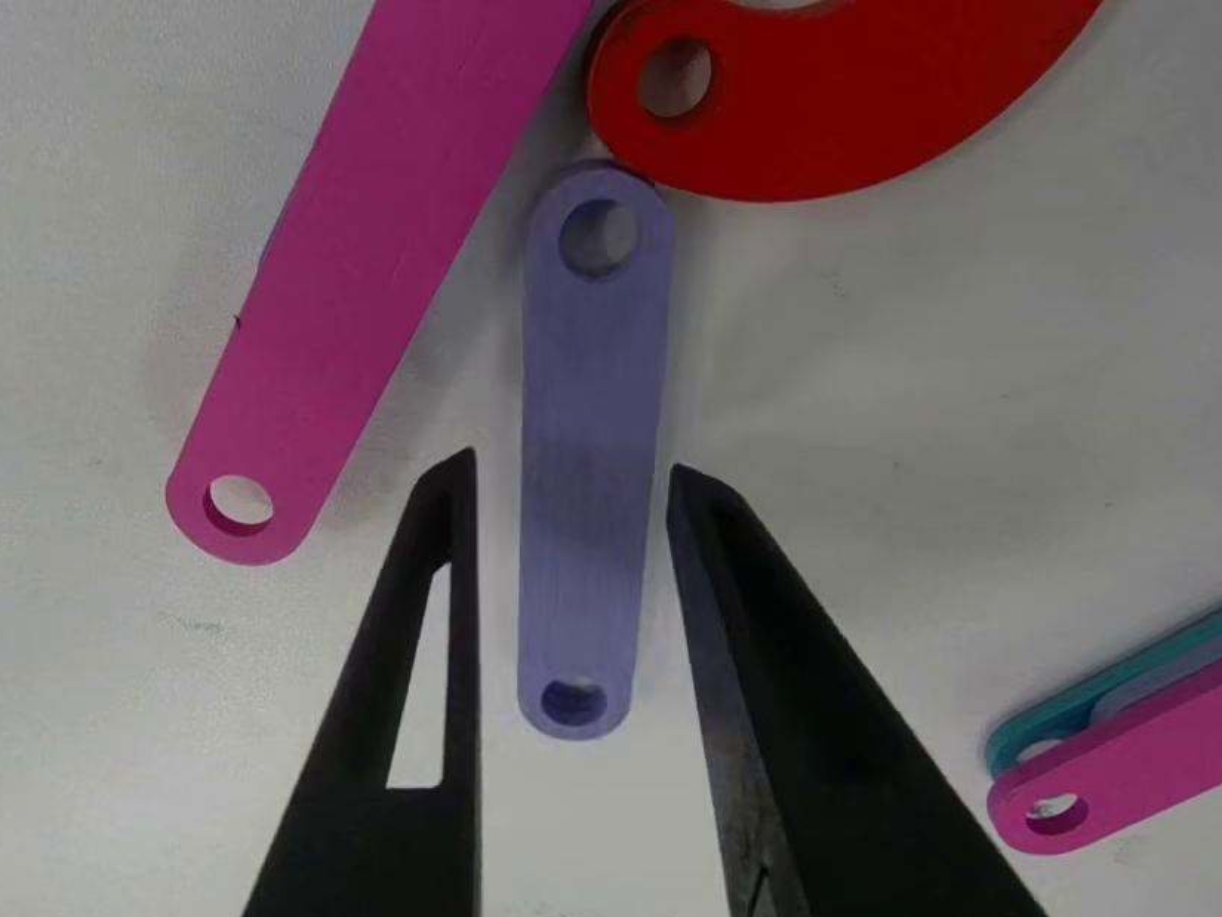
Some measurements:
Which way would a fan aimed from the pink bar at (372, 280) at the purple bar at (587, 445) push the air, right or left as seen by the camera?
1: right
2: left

1: right

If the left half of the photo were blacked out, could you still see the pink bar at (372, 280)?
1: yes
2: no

2: no

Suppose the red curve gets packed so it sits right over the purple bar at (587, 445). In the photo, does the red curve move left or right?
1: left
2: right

1: left

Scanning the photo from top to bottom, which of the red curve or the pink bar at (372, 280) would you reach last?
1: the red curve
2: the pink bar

2: the pink bar

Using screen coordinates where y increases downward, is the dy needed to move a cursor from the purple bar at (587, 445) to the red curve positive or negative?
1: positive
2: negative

2: negative

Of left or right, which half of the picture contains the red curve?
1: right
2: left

1: right

